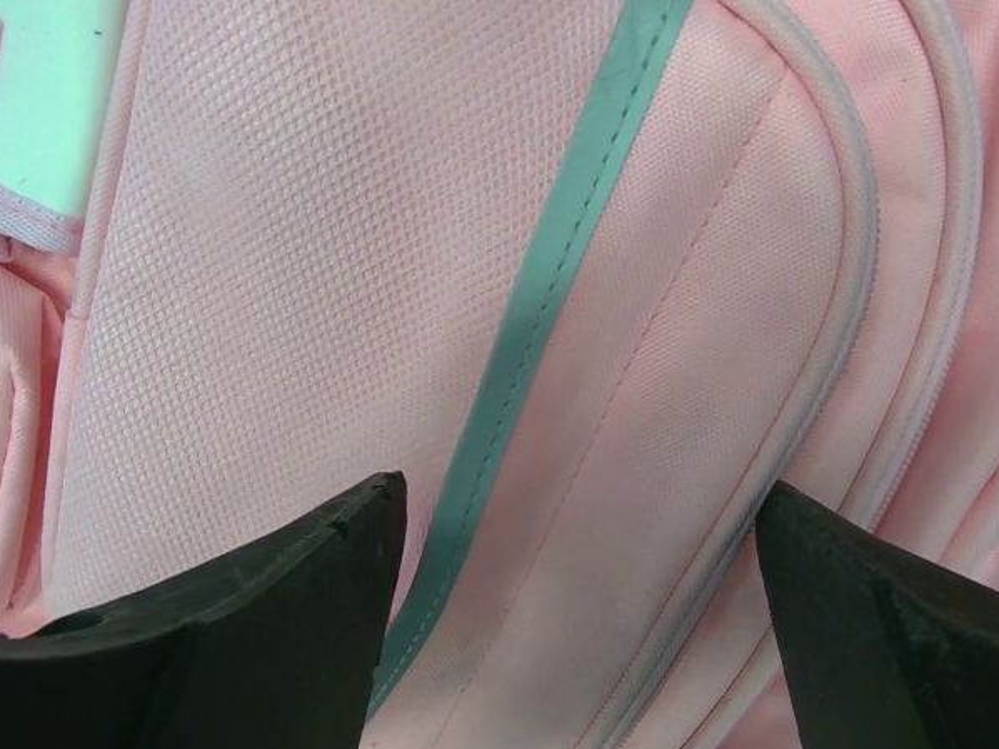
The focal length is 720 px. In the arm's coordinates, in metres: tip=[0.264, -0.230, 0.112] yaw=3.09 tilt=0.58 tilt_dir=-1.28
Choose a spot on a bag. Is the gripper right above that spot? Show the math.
Bag: at (604, 259)
Where the gripper would land: (577, 493)
Gap right in the image ~ 0.006 m
Gap up in the image ~ 0.048 m
Image right, in the arm's axes = (cos(yaw), sin(yaw)) = (cos(3.09), sin(3.09)) = (-0.999, 0.052)
Image up, in the arm's axes = (-sin(yaw), cos(yaw)) = (-0.052, -0.999)
Move = gap right * image right + gap up * image up = 0.006 * (-0.999, 0.052) + 0.048 * (-0.052, -0.999) = (-0.008, -0.048) m
Target = tip + move = (0.264, -0.230) + (-0.008, -0.048) = (0.256, -0.278) m
Distance to move = sqrt((-0.008)**2 + (-0.048)**2) = 0.049 m
Lined up (within 0.02 m)? 0.049 >= 0.02, so no
